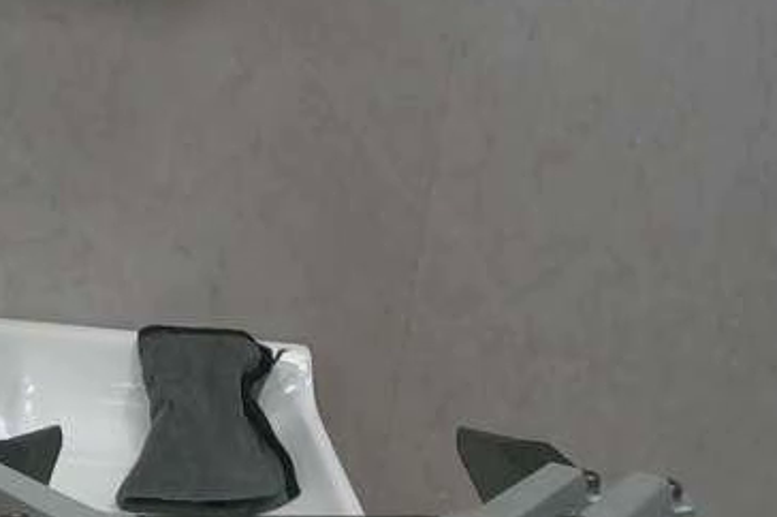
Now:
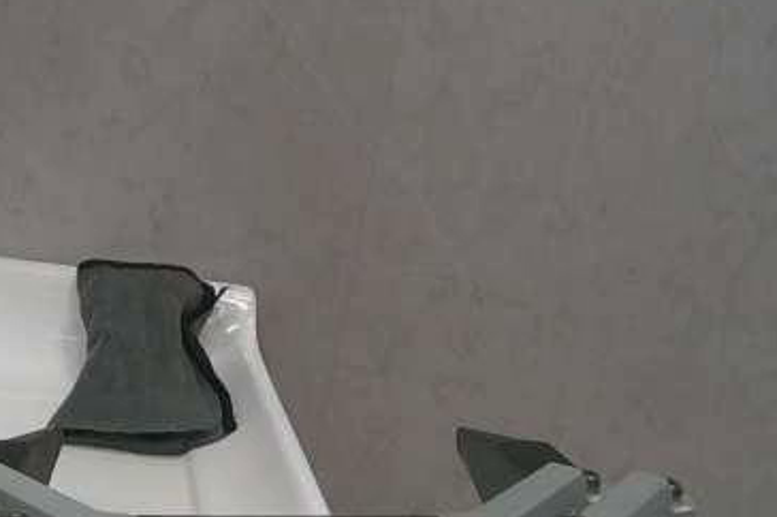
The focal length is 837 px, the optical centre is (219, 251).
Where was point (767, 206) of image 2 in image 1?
out of view
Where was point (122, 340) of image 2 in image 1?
[185, 408]
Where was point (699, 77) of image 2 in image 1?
[748, 123]
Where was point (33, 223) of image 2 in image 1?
[93, 290]
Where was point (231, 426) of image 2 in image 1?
[294, 491]
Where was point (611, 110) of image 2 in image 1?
[660, 158]
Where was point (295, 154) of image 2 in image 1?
[346, 215]
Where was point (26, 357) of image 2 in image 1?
[92, 423]
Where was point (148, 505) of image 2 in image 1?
out of view
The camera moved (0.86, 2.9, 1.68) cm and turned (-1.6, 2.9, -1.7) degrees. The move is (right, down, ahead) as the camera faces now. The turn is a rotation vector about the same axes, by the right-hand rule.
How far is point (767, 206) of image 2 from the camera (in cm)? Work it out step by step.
Same point in image 1: out of view, so can't triangulate
Depth by eye: about 67.1 cm
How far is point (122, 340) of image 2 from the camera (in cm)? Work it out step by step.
Same point in image 1: (185, 408)
Lens distortion: small
Corrected for the turn = (185, 408) rotated by (1.6, -2.9, 1.7) degrees = (138, 383)
Disparity in y = 383 - 340 = 43 px
Pixels from centre = 383 - 251 = 132 px
Depth = (focal length * move down - pixels from centre * move ahead) / disparity = (837 * 2.9 - 132 * 1.68) / 43 = (2427.3 - 221.76) / 43 = 2205.54 / 43 = 51.3 cm
